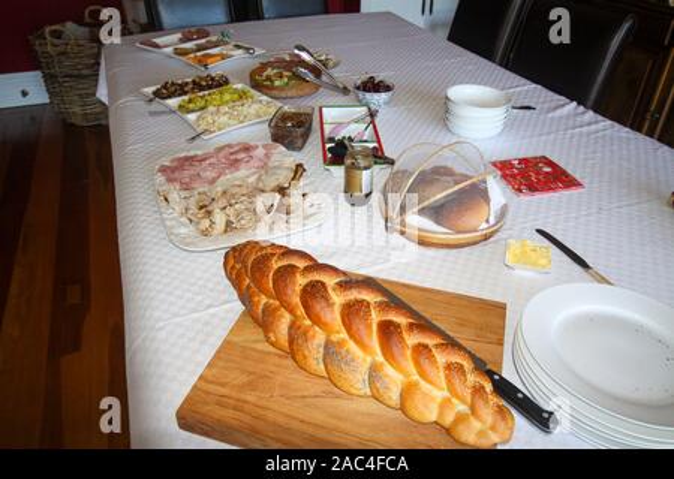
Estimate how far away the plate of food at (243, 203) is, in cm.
108.0
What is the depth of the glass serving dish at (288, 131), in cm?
134.6
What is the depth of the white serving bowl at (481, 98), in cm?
147.2
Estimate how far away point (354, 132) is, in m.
1.376
